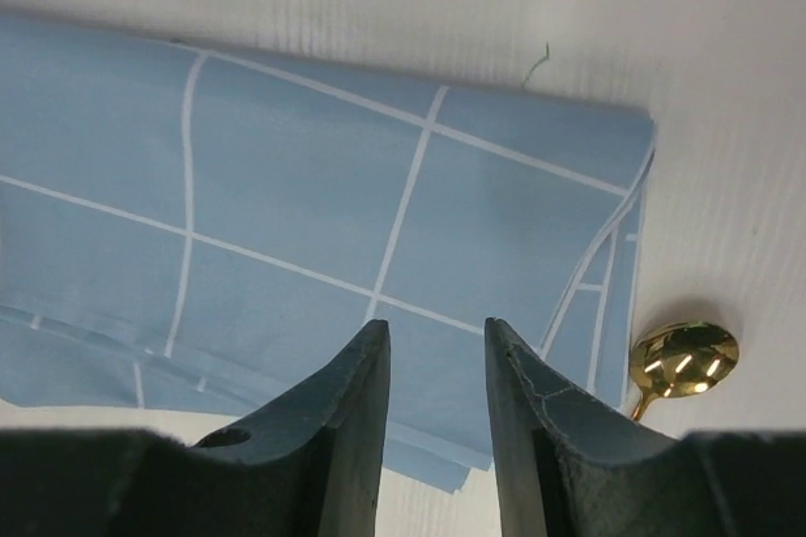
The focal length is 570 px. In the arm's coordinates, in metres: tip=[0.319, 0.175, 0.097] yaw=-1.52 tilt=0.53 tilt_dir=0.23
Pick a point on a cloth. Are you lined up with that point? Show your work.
Cloth: pixel (177, 204)
Where the gripper would land: (458, 232)
Gap right in the image ~ -0.119 m
Gap up in the image ~ 0.009 m
Image right, in the arm's axes = (cos(yaw), sin(yaw)) = (cos(-1.52), sin(-1.52)) = (0.051, -0.999)
Image up, in the arm's axes = (-sin(yaw), cos(yaw)) = (0.999, 0.051)
Move = gap right * image right + gap up * image up = -0.119 * (0.051, -0.999) + 0.009 * (0.999, 0.051) = (0.003, 0.119) m
Goal = tip + move = (0.319, 0.175) + (0.003, 0.119) = (0.322, 0.294) m
Distance to move = sqrt(0.003**2 + 0.119**2) = 0.119 m
Lined up (within 0.02 m)? 0.119 >= 0.02, so no
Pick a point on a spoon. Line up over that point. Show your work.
Spoon: pixel (685, 356)
Where the gripper would land: (458, 232)
Gap right in the image ~ 0.091 m
Gap up in the image ~ -0.044 m
Image right, in the arm's axes = (cos(yaw), sin(yaw)) = (cos(-1.52), sin(-1.52)) = (0.051, -0.999)
Image up, in the arm's axes = (-sin(yaw), cos(yaw)) = (0.999, 0.051)
Move = gap right * image right + gap up * image up = 0.091 * (0.051, -0.999) + (-0.044) * (0.999, 0.051) = (-0.039, -0.093) m
Goal = tip + move = (0.319, 0.175) + (-0.039, -0.093) = (0.280, 0.082) m
Distance to move = sqrt((-0.039)**2 + (-0.093)**2) = 0.101 m
Lined up before the move (within 0.02 m)? 0.101 >= 0.02, so no
